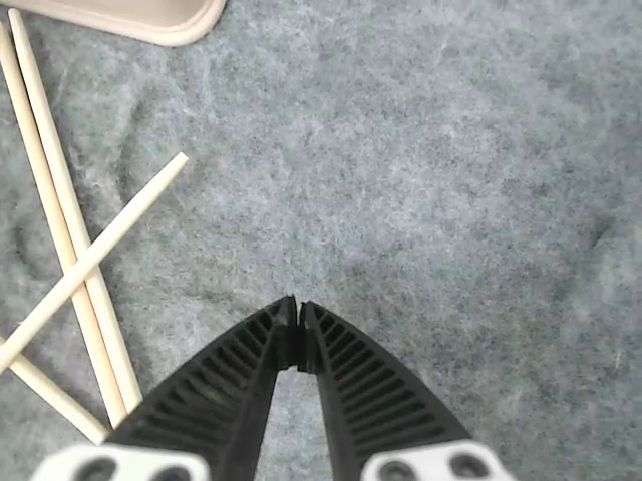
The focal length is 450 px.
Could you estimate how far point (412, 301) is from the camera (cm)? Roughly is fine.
15 centimeters.

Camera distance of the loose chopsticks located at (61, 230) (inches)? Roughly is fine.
6 inches.

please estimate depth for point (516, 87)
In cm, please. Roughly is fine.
16 centimeters.

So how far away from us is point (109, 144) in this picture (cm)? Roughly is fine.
17 centimeters.

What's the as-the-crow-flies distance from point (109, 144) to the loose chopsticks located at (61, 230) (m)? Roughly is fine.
0.04 meters.

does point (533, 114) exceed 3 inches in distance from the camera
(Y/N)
Y.

